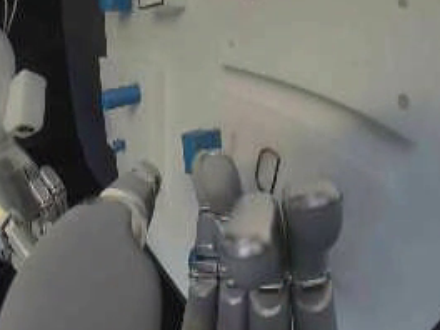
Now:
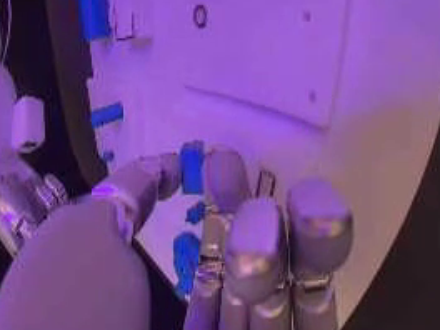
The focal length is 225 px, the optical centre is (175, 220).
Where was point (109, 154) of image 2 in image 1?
[120, 143]
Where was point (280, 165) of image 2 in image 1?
[347, 180]
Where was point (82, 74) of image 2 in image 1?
[95, 53]
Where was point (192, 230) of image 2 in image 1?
hidden
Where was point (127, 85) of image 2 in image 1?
[148, 64]
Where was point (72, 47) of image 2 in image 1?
[85, 23]
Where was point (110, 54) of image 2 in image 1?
[129, 27]
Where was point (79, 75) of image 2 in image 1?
[91, 54]
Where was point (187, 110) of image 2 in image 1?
[225, 97]
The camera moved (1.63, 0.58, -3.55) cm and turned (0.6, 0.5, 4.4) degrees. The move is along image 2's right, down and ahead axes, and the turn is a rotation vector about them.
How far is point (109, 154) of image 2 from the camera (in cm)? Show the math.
Match in image 1: (120, 143)
Lens distortion: too large to triangulate
Estimated depth ≈ 29.5 cm
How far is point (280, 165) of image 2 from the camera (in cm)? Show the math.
Match in image 1: (347, 180)
Lens distortion: too large to triangulate
Estimated depth ≈ 12.3 cm
